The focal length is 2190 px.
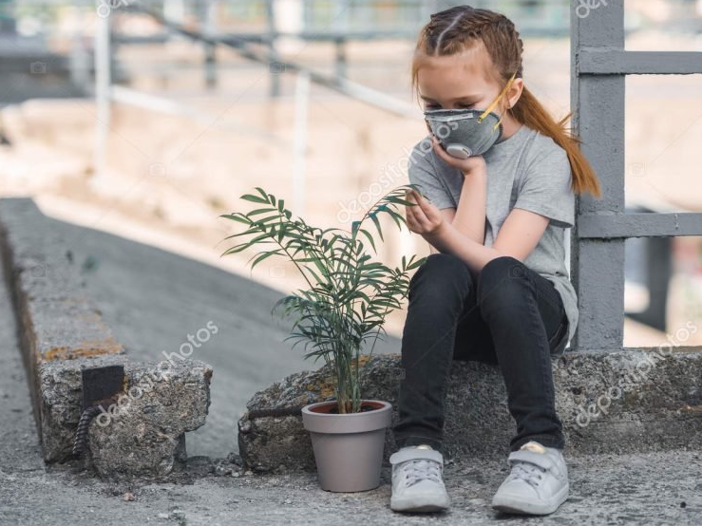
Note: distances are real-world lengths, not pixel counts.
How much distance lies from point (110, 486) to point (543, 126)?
49.2 inches

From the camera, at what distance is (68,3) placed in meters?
20.3

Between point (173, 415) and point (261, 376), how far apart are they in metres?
3.76

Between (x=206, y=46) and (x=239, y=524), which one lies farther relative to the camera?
(x=206, y=46)

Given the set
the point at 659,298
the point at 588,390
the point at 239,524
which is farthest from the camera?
the point at 659,298

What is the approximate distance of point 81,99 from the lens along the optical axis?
20346 millimetres

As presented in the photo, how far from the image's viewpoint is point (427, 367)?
443 centimetres

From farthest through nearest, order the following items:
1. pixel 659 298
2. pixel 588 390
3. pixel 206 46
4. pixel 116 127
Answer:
pixel 659 298 → pixel 206 46 → pixel 116 127 → pixel 588 390

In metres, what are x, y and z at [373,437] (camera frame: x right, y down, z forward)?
(0.05, 0.37, 4.62)

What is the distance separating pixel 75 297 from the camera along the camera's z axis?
690 cm

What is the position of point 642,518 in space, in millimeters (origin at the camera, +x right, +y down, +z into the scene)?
(553, 486, 4160)

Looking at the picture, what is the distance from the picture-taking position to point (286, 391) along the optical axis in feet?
16.6

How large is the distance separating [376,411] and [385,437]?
401mm

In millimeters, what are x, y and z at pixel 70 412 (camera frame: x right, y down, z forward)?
(-636, 339, 4969)

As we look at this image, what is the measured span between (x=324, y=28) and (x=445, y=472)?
21250 mm

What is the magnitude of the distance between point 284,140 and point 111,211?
125 inches

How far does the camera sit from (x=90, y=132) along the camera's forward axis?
17.5 meters

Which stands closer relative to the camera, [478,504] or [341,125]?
[478,504]

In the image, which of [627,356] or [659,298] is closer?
[627,356]

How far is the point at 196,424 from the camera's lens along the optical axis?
493cm

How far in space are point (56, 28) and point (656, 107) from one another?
12.7 metres

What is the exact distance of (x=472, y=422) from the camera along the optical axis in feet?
16.4

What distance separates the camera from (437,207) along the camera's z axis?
487cm
